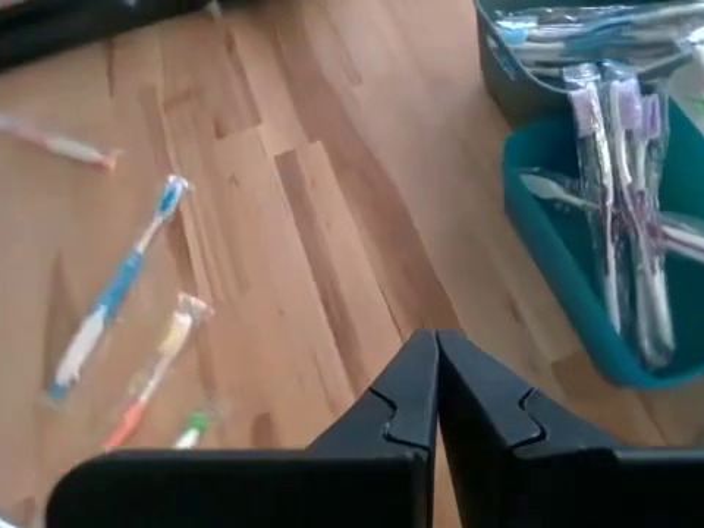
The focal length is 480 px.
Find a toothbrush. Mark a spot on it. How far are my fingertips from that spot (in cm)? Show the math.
Where the fingertips would meet: at (442, 344), depth ~ 10.9 cm
Toothbrush: at (99, 320), depth ~ 35.6 cm
Ahead = object depth - fingertip depth = 35.6 - 10.9 = 24.7 cm
Right of the fingertips ~ -23.5 cm
Down from the fingertips ~ 2.4 cm
Straight-line distance = sqrt(ahead**2 + right**2 + down**2) = sqrt(24.7**2 + (-23.5)**2 + 2.4**2) = 34.2 cm
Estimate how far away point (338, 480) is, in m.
0.034
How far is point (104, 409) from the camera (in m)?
0.332
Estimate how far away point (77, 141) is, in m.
0.437
